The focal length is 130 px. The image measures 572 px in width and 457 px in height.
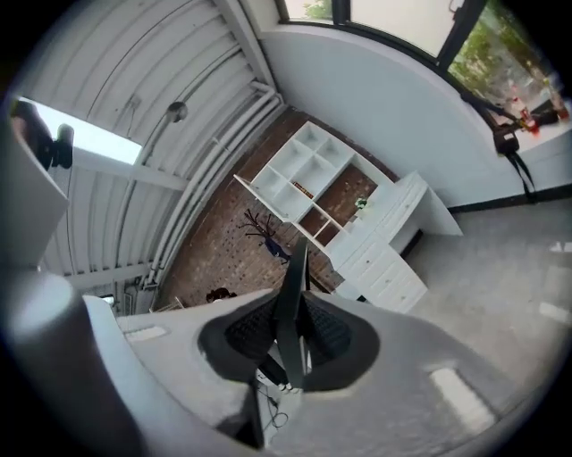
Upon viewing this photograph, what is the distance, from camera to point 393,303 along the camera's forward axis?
2.705ft

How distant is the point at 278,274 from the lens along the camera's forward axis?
1.73 meters

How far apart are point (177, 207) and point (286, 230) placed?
1573 mm

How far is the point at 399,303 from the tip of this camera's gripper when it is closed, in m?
1.28

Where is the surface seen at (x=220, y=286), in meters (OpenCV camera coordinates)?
(-1.098, 0.991, 1.934)

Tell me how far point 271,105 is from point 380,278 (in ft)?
7.67

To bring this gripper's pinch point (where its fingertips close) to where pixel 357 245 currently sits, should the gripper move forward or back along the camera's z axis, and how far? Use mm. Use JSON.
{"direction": "forward", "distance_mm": 833}

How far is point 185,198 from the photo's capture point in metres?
1.56

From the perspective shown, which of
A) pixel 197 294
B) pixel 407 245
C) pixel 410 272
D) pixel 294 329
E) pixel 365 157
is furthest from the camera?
pixel 197 294

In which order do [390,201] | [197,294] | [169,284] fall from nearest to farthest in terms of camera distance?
[390,201]
[197,294]
[169,284]

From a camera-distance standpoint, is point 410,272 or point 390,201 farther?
point 390,201

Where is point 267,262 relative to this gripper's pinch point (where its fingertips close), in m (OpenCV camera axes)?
(-0.272, 0.449, 1.661)

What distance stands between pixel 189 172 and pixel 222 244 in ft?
4.10

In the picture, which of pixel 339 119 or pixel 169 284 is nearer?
pixel 339 119

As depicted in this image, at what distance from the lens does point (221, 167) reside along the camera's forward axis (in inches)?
69.63

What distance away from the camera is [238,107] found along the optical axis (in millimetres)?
1548

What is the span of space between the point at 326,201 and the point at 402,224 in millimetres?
918

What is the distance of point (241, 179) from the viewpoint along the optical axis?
121.7cm

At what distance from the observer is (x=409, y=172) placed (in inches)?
46.99

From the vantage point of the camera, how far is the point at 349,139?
5.170 feet

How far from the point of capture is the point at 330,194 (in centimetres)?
160.9

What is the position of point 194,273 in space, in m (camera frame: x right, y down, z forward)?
(-1.692, 0.864, 2.070)

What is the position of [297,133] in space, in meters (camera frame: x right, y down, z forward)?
(0.101, -1.074, 1.389)

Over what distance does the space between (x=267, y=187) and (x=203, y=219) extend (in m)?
1.25

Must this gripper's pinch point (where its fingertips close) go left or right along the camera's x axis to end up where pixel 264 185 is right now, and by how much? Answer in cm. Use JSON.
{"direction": "left", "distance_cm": 30.4}

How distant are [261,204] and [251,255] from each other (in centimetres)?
72.0

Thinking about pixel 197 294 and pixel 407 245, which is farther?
pixel 197 294
